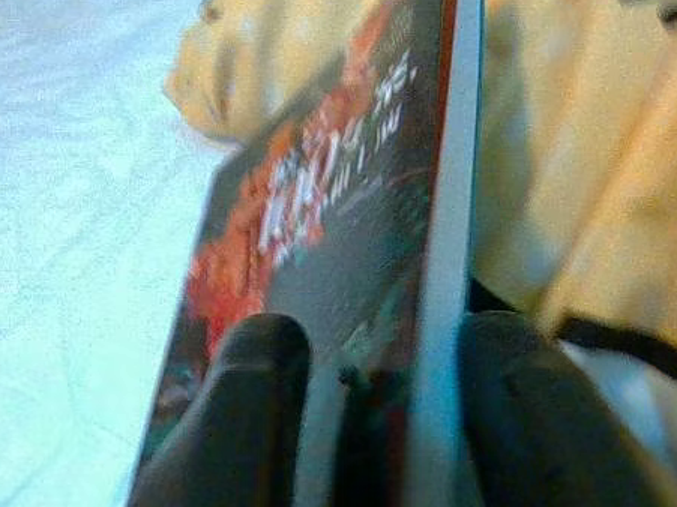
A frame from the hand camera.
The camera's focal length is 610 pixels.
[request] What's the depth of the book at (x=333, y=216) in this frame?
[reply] 158 millimetres.
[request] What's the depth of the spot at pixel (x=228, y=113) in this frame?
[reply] 255 millimetres.
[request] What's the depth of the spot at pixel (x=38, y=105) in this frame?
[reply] 475 millimetres.
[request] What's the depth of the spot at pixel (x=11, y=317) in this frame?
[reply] 297 millimetres.
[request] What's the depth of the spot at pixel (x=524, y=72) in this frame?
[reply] 152 millimetres.
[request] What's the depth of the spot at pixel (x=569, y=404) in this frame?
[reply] 75 millimetres.
